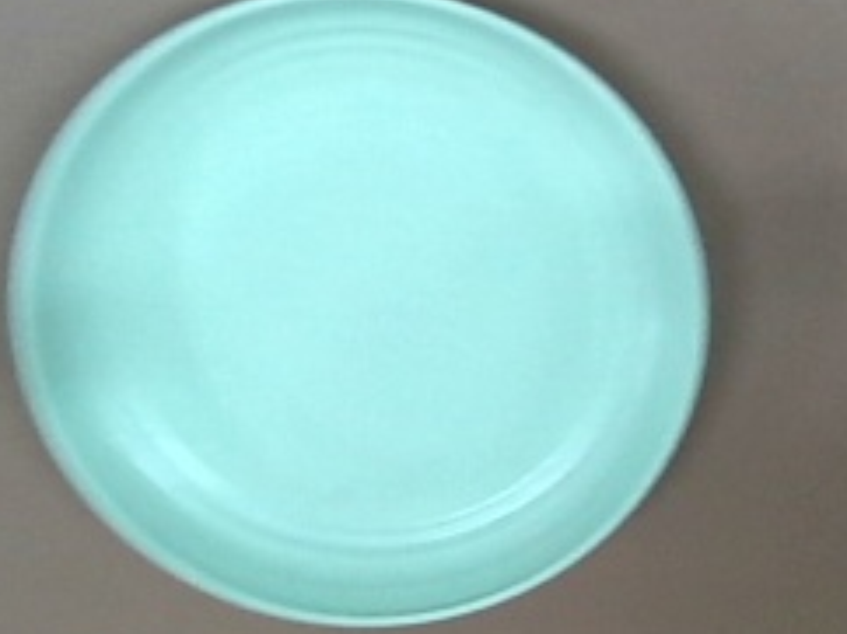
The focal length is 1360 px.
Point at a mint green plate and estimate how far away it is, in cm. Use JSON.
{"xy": [365, 295], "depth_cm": 41.7}
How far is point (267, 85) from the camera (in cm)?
39.1
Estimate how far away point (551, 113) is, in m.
0.394
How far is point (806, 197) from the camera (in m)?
0.418
